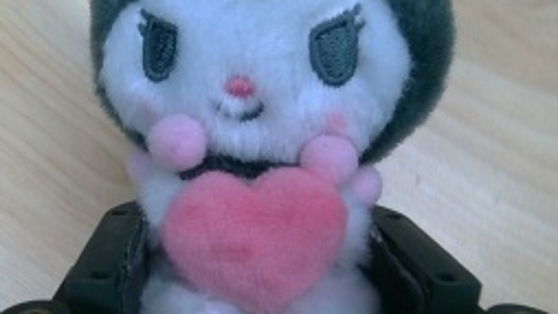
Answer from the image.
If the robot picked up the plush toy, which way would it have to carry it in the image to reach the pink heart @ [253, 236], down or up? Answer: Down.
Is the pink heart too wide to fit between the fingers when they open to 0.4 inches? Yes or no? Answer: Yes.
